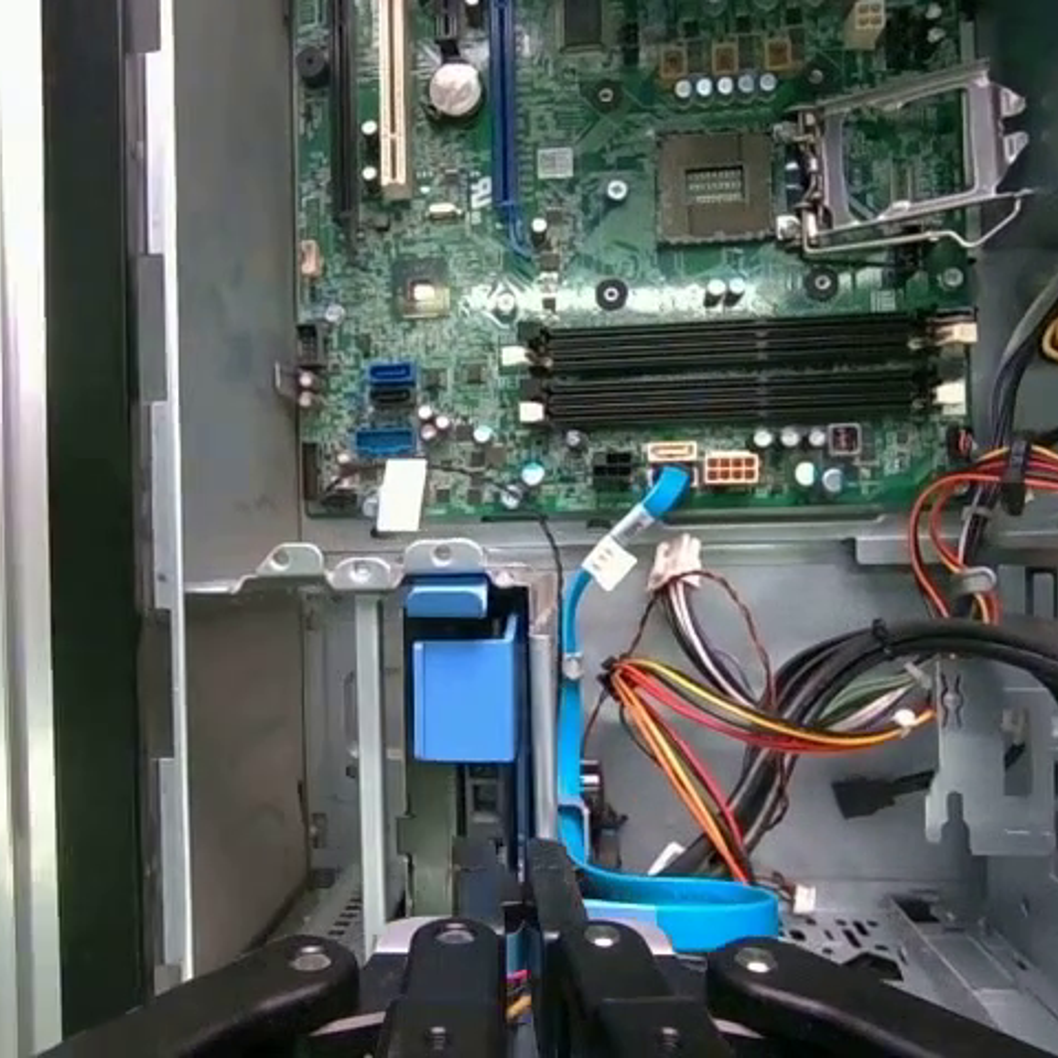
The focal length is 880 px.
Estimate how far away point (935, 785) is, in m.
0.266
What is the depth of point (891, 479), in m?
0.309
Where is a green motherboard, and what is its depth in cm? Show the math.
Pixel: (560, 296)
Edge pixels: (300, 258), (966, 258)
Apparent span = 966 − 300 = 666 px
Physical span ≈ 24.2 cm
Distance from the camera = focal length × physical span / apparent span = 880 × 24.2 / 666 = 32.0 cm
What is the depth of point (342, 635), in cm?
35.1
